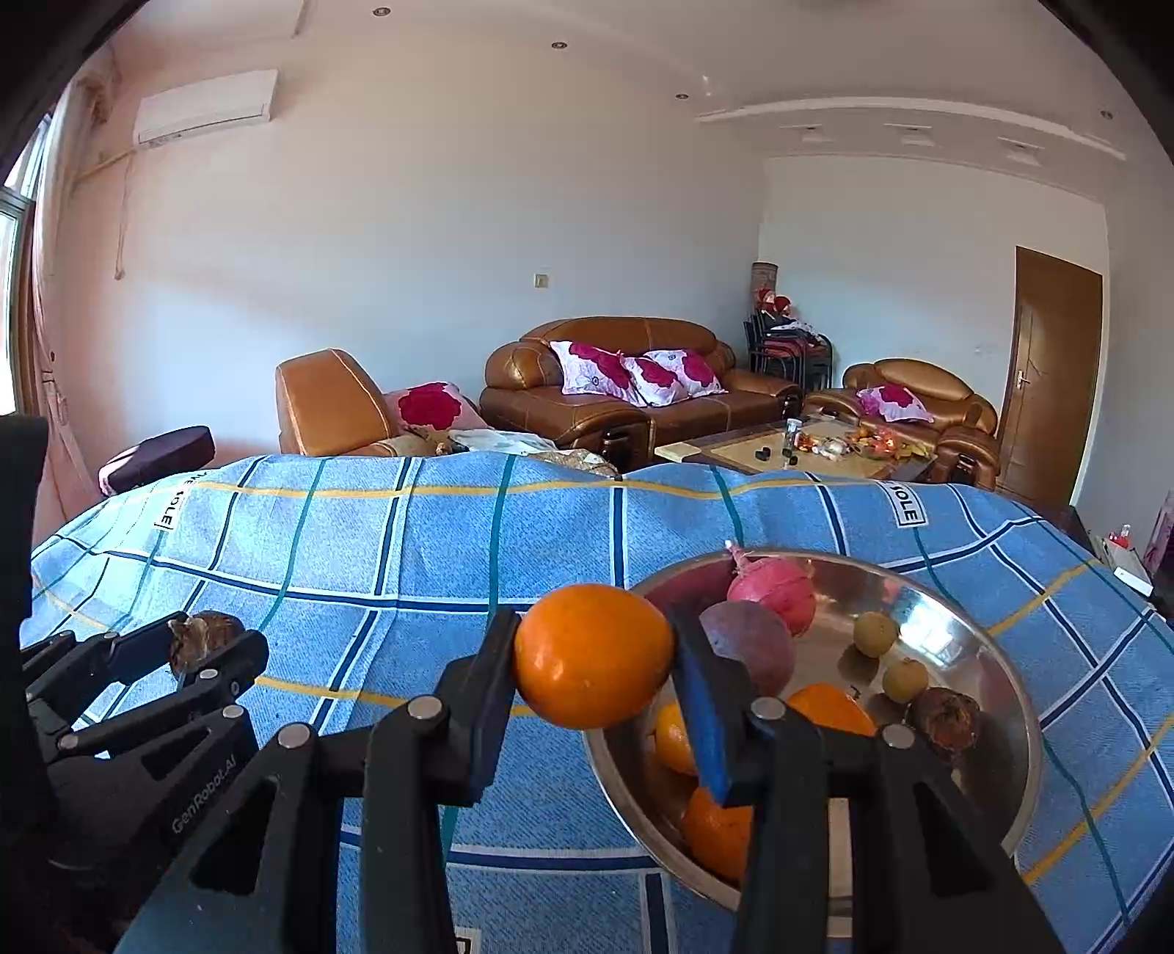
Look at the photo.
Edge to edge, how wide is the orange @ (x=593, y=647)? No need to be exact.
4 centimeters

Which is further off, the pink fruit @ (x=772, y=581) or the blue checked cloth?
the blue checked cloth

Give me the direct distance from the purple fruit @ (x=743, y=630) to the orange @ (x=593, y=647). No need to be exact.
12 centimeters

